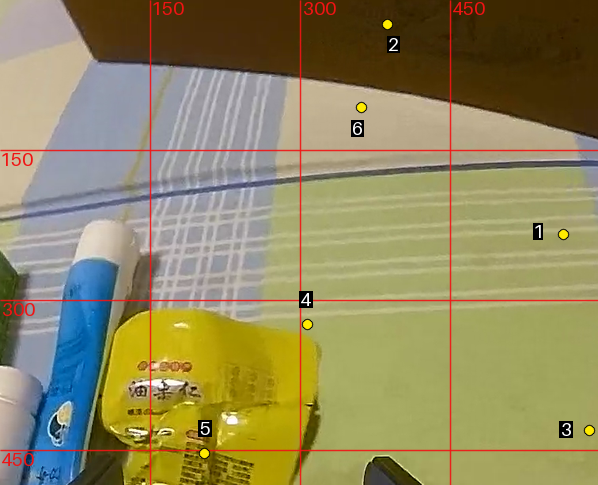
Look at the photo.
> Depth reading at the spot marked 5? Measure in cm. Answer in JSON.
{"answer_cm": 18.9}
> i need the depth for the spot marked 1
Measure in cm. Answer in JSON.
{"answer_cm": 23.6}
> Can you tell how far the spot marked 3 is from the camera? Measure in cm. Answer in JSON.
{"answer_cm": 18.4}
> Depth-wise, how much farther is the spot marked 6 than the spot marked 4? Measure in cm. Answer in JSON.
{"answer_cm": 7.0}
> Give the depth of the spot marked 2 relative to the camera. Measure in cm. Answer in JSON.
{"answer_cm": 26.8}
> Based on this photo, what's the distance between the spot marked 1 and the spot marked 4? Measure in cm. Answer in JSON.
{"answer_cm": 11.6}
